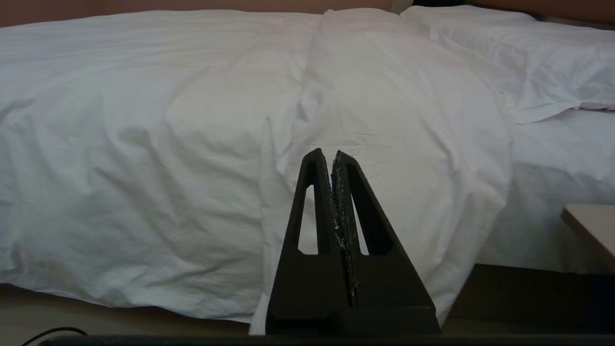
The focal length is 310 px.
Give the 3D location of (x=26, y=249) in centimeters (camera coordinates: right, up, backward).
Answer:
(-53.7, -14.2, -58.8)

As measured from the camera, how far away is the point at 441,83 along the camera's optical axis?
531 mm

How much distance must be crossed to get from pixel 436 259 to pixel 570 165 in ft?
0.909

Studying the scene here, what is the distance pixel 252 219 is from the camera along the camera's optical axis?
53.7cm

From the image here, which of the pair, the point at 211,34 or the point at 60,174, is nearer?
the point at 60,174

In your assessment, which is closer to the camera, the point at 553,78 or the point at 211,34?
the point at 553,78

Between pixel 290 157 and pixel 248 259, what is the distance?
21.6 centimetres

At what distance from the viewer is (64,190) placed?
551 millimetres

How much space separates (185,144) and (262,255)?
23.6cm

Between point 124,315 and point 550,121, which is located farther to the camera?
point 124,315

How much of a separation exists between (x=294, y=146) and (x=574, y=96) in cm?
50.6

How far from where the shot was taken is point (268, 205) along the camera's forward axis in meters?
0.521

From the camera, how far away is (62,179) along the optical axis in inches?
21.66

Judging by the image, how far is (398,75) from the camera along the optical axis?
0.542m

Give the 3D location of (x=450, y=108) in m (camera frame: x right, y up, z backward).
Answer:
(0.227, 0.105, -0.494)

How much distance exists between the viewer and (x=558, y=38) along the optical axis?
2.332 ft

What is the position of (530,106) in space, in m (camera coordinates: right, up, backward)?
(0.403, 0.123, -0.560)

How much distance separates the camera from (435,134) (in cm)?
46.1

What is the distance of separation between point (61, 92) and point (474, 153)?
740 mm

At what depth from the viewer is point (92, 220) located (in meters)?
0.563

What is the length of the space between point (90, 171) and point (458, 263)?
0.635 meters
